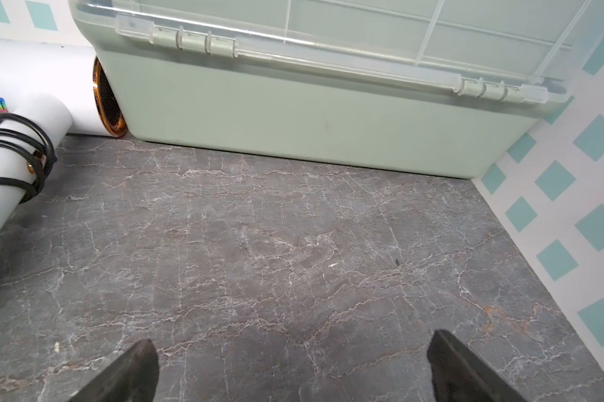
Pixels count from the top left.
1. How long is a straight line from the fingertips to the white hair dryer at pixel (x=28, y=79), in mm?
292 millimeters
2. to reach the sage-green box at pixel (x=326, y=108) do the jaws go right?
yes
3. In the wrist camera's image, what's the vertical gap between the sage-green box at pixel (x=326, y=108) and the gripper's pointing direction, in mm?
51 millimeters up
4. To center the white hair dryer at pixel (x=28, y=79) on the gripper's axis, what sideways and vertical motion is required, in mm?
218 millimeters left, then 74 millimeters up
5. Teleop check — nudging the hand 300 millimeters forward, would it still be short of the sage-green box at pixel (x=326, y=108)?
no
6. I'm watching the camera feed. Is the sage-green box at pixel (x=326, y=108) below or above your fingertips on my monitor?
above
